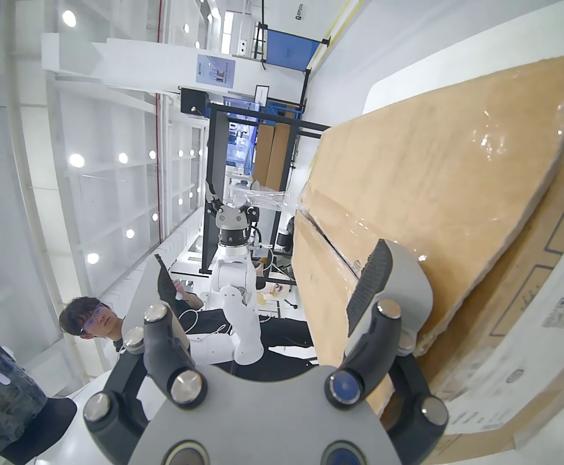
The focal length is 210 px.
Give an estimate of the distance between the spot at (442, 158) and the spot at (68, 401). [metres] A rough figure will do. 0.7 m
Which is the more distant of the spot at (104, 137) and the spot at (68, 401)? the spot at (104, 137)
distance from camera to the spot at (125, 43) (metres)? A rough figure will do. 2.9 m
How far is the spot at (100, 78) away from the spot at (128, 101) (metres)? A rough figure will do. 0.9 m
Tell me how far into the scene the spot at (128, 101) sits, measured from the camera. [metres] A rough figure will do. 3.7 m
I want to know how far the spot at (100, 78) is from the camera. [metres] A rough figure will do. 2.9 m
